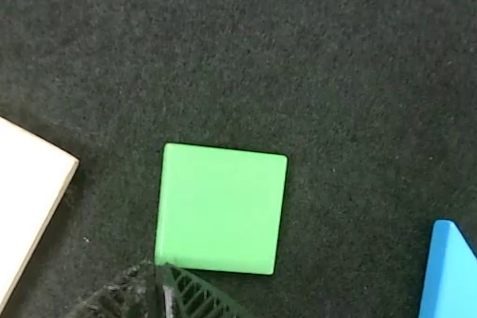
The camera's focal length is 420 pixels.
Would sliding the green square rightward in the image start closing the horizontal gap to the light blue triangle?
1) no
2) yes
2) yes
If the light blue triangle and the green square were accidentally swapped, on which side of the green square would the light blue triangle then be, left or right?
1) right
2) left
2) left
